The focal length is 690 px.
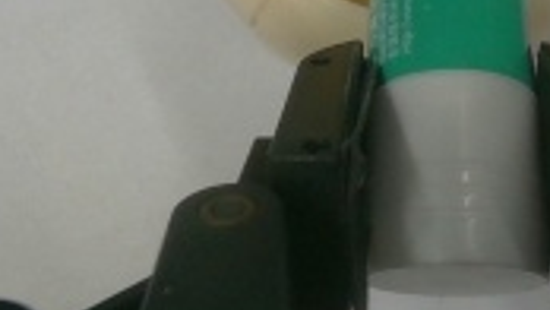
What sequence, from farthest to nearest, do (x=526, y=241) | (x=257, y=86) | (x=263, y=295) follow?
(x=257, y=86) > (x=526, y=241) > (x=263, y=295)

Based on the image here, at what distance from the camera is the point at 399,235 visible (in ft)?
0.287

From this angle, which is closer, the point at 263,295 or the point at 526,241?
the point at 263,295

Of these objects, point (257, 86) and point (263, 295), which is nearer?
point (263, 295)

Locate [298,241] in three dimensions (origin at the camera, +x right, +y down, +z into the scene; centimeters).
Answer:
(0.3, 1.0, 7.9)

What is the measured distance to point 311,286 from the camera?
8.2 cm

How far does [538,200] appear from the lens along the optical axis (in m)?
0.088

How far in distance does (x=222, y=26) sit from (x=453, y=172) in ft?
0.519

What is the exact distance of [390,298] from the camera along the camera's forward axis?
9.35 inches

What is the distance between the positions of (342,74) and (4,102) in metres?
0.174

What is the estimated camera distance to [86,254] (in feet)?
0.789

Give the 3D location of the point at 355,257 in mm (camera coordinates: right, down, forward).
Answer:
(10, 12, 81)

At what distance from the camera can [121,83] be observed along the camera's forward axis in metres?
0.235

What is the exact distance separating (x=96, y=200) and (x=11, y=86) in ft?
0.151

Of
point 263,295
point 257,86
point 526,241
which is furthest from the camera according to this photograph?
point 257,86

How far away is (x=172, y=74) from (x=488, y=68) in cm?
15.9

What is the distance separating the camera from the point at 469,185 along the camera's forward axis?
0.280ft

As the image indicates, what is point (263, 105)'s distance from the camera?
234mm

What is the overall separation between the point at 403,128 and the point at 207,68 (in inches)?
5.96

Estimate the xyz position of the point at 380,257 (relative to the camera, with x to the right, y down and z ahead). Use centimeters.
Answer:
(1.4, 1.3, 8.9)

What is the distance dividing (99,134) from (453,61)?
168 millimetres

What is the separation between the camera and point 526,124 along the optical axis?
89 mm

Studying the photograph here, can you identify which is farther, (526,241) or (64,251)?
(64,251)
